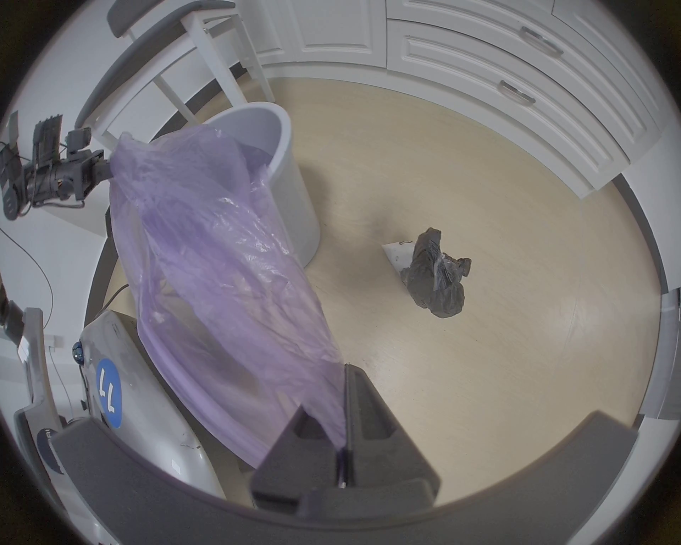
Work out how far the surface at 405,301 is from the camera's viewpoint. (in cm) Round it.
33 centimeters

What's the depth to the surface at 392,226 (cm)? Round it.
36 centimeters

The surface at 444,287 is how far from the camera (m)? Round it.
0.18 meters

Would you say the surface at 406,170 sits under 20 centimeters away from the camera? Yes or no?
No

